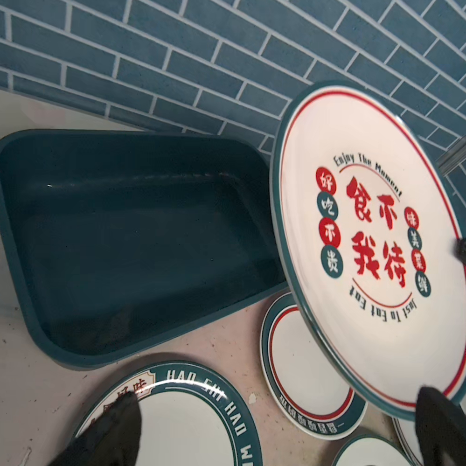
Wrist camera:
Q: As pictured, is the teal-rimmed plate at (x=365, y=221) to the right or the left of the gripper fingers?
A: Right.
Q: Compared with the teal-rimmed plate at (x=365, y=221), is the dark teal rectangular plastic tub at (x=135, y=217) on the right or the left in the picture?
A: Left.
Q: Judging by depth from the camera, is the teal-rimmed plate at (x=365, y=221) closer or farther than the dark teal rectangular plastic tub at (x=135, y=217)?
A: Closer.
